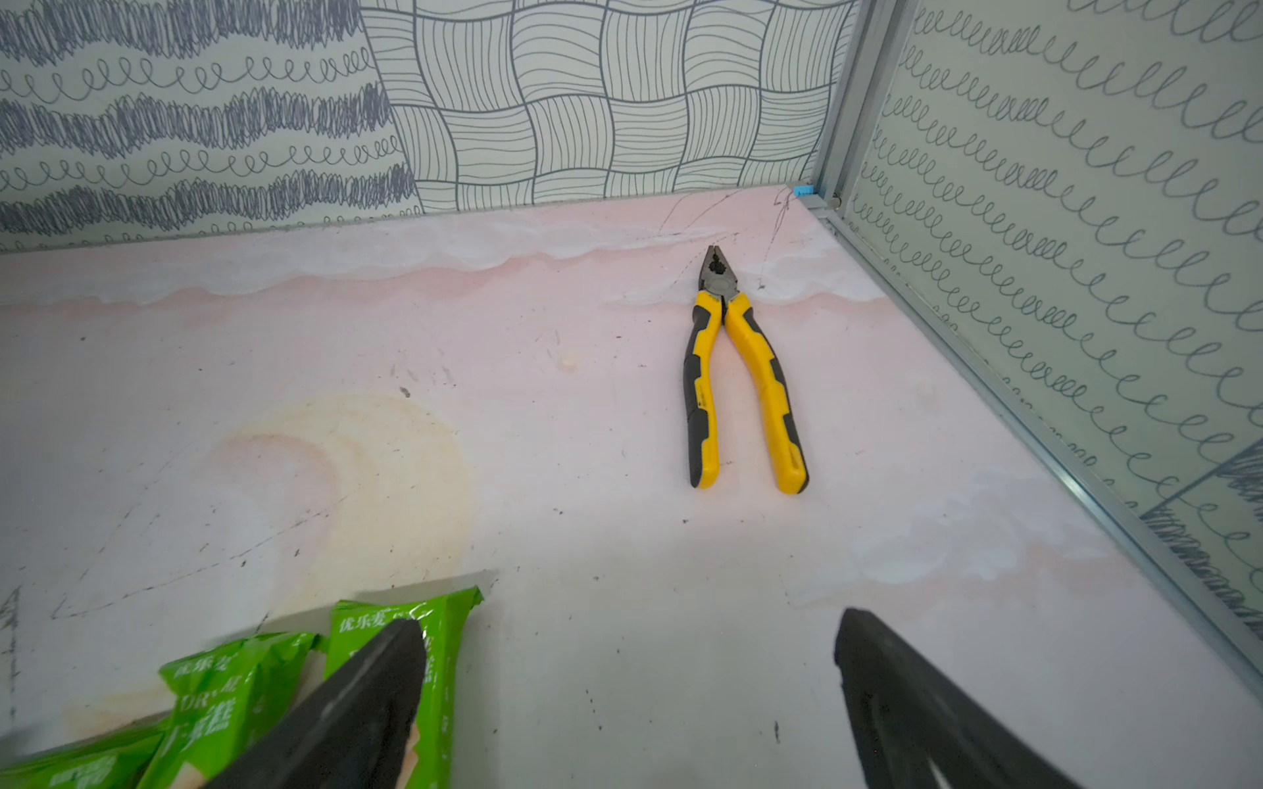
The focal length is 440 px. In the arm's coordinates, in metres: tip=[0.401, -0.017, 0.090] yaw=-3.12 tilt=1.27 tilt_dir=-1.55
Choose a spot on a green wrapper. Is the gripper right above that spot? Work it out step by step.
Green wrapper: pixel (225, 704)
Going straight down, the gripper lands at: (625, 725)
Offset right in the image ≈ -0.115 m
Offset up in the image ≈ -0.002 m
Image right, in the arm's axes = (cos(yaw), sin(yaw)) = (cos(-3.12), sin(-3.12)) = (-1.000, -0.022)
Image up, in the arm's axes = (-sin(yaw), cos(yaw)) = (0.022, -1.000)
Move = offset right * image right + offset up * image up = -0.115 * (-1.000, -0.022) + (-0.002) * (0.022, -1.000) = (0.115, 0.005) m
Target = tip + move = (0.401, -0.017) + (0.115, 0.005) = (0.516, -0.012) m
Distance to move = sqrt(0.115^2 + 0.005^2) = 0.115 m
Lined up (within 0.02 m)? 0.115 >= 0.02, so no
